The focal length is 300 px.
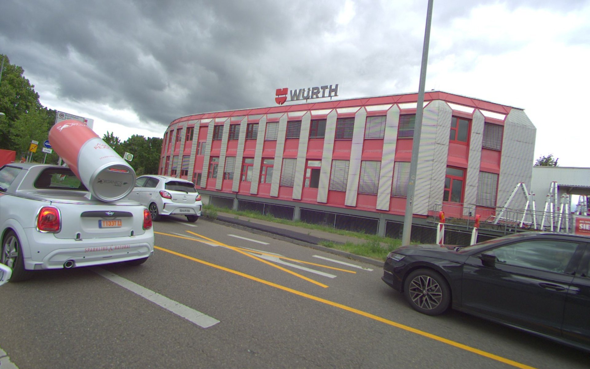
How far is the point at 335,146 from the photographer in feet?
68.2

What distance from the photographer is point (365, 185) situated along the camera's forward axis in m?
19.2

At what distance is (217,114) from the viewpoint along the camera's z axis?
28648 millimetres

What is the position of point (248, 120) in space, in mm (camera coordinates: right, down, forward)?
(-4104, -5918, 25743)

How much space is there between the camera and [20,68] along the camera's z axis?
3534cm

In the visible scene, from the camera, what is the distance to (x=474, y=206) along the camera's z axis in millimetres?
17385

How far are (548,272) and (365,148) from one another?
1631cm

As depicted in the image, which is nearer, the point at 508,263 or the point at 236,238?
the point at 508,263

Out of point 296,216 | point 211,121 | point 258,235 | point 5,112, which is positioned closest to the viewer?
point 258,235

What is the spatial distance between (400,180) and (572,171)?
76.1ft

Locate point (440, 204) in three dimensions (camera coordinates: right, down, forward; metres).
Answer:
(8.08, 0.63, 16.98)

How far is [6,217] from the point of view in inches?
149

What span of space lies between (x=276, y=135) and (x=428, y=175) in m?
11.7

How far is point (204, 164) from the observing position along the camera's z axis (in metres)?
28.3

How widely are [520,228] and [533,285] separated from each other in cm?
1370

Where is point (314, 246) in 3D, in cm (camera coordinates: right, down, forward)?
(55, 151, 891)

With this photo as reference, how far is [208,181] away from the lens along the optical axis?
28.0 metres

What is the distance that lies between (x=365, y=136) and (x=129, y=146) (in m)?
71.9

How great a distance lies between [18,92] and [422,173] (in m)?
43.2

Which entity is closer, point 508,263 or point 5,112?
point 508,263

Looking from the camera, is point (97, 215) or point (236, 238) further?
point (236, 238)

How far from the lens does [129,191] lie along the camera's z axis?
170 inches

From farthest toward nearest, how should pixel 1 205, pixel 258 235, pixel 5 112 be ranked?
1. pixel 5 112
2. pixel 258 235
3. pixel 1 205
